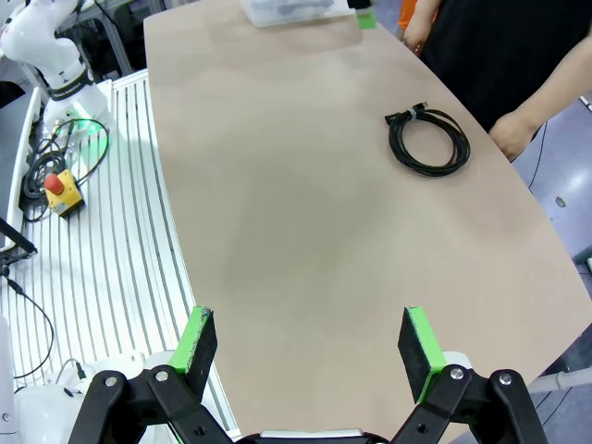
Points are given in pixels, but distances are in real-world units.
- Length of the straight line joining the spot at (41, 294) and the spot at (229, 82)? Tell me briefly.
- Roughly 24.1 inches.
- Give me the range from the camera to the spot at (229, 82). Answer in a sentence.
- Its depth is about 24.5 inches.
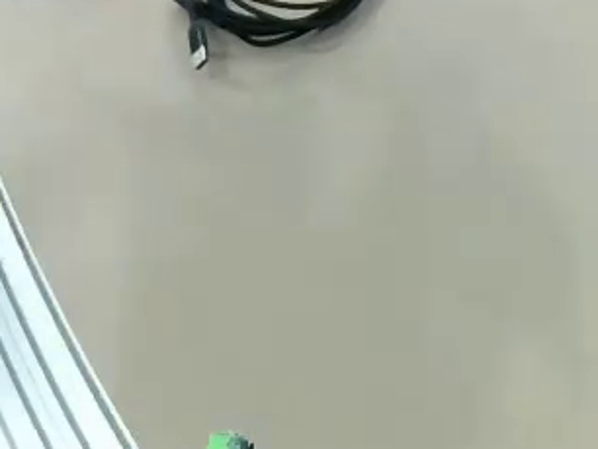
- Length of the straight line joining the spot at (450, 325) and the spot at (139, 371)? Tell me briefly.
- Roughly 6.9 inches.
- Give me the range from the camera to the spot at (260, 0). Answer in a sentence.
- Its depth is about 17.9 inches.
